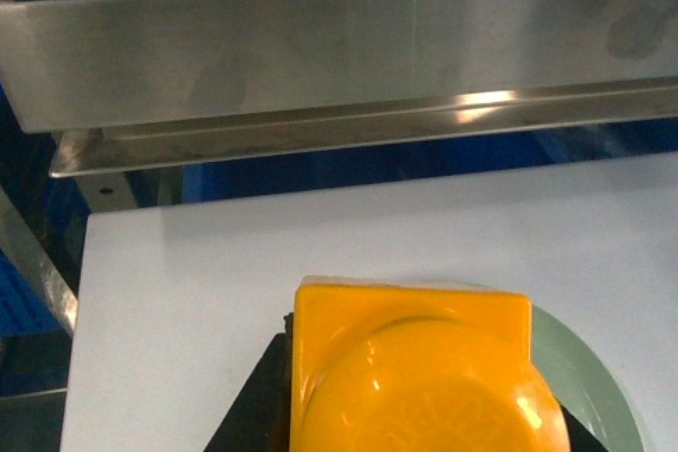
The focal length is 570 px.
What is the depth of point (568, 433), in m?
0.068
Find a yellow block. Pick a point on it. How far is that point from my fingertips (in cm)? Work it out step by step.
Where the fingertips would meet: at (379, 355), depth ≈ 10.0 cm
Yellow block: at (430, 447), depth ≈ 6.3 cm
Ahead = object depth - fingertip depth = 6.3 - 10.0 = -3.7 cm
Right of the fingertips ≈ 0.2 cm
Down from the fingertips ≈ 0.2 cm
Straight-line distance = √(ahead² + right² + down²) = √((-3.7)² + 0.2² + 0.2²) = 3.7 cm
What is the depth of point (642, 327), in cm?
36.6
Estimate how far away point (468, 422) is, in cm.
6.1
